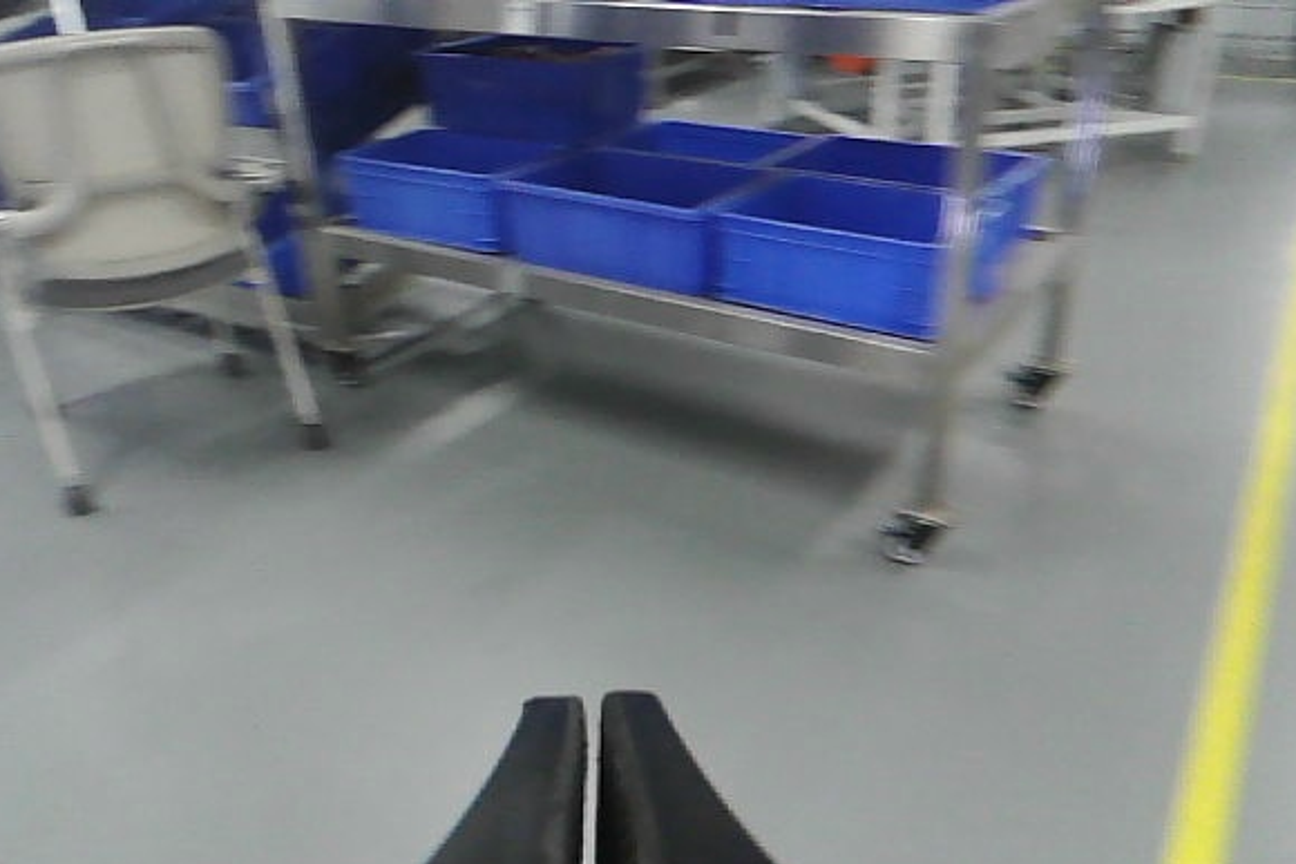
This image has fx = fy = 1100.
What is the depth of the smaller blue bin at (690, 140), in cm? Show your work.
Real span ≈ 38.7 cm
Edge pixels: (627, 134), (790, 150)
Apparent span = sqrt((790 - 627)^2 + (150 - 134)^2) = 164 px
Depth = focal length * real span / apparent span = 1100 * 38.7 / 164 = 259.6 cm
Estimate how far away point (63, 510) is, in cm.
219.4
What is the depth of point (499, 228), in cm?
225.6
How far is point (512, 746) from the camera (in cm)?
9.9
